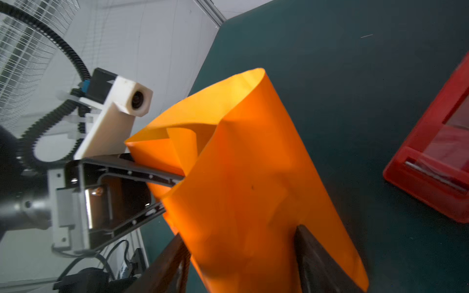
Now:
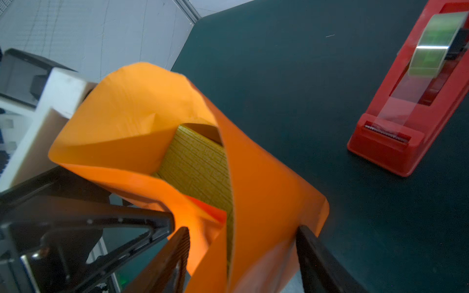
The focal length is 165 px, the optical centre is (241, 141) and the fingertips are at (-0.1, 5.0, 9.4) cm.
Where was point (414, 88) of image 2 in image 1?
out of view
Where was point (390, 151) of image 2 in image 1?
[441, 195]
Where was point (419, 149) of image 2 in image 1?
out of view
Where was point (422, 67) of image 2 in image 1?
out of view
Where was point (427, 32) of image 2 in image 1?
out of view
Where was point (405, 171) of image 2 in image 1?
[460, 218]
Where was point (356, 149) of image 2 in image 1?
[394, 180]
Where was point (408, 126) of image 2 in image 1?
[467, 172]
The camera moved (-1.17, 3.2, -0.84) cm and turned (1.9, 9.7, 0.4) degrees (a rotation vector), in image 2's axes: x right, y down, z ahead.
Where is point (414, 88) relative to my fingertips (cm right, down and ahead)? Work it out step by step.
In image 1: out of view, so can't triangulate
Estimated depth ≈ 14.6 cm
Right of the camera ≈ 15.4 cm
Down from the camera ≈ -4.4 cm
From the fingertips = (right, down, depth) − fingertips = (15.4, -4.4, 14.6) − (-0.1, 5.0, 9.4) = (15.5, -9.4, 5.2) cm
Between the fingers? no
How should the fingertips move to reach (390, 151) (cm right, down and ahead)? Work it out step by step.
In image 1: (441, 195)
Lens distortion: small
Without the rotation = (441, 195) rotated by (-1.9, -9.7, -0.4) degrees = (385, 191)
Parallax in y = 191 − 151 = 40 px
Pixels from centre = 191 − 141 = 50 px
Depth = (focal length × move down − pixels from centre × move ahead) / parallax = (165 × 3.2 − 50 × (-0.84)) / 40 = (528 − (-42)) / 40 = 570 / 40 = 14.2 cm
Right of the camera = (x − centre x) × depth / focal length = (390 − 241) × 14.2 / 165 = 12.8 cm
Down from the camera = (y − centre y) × depth / focal length = (151 − 141) × 14.2 / 165 = 0.9 cm
From the fingertips = (right, down, depth) − fingertips = (12.8, 0.9, 14.2) − (-0.1, 5.0, 9.4) = (12.9, -4.1, 4.8) cm
Between the fingers? no
